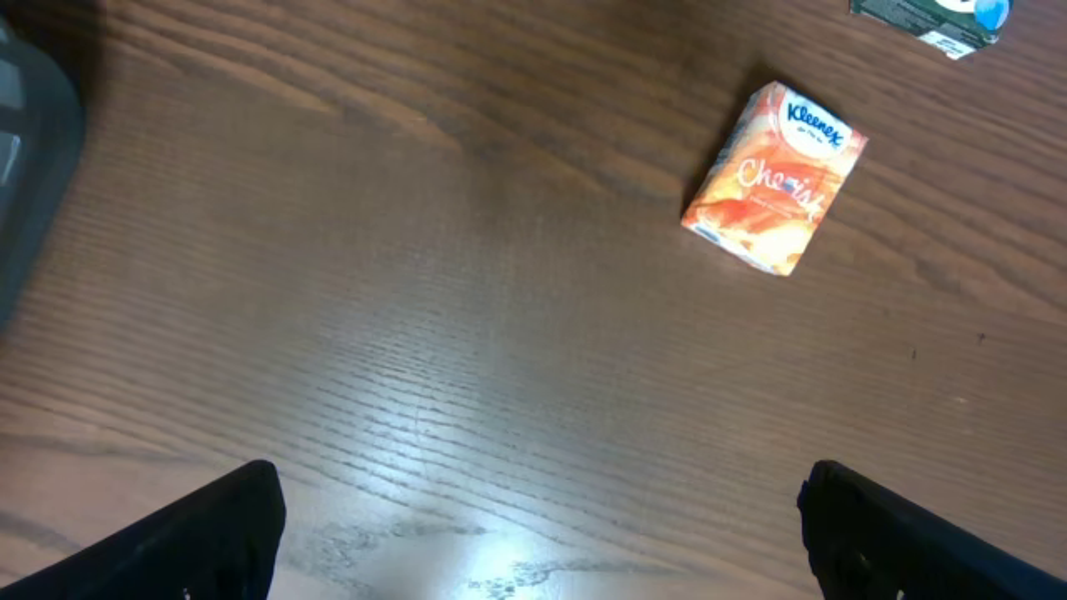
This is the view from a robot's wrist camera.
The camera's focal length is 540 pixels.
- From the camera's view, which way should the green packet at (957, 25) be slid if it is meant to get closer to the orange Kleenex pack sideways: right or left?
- left
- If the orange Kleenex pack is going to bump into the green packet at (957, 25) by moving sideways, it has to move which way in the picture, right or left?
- right
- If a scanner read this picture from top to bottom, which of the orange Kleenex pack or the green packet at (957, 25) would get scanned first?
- the green packet
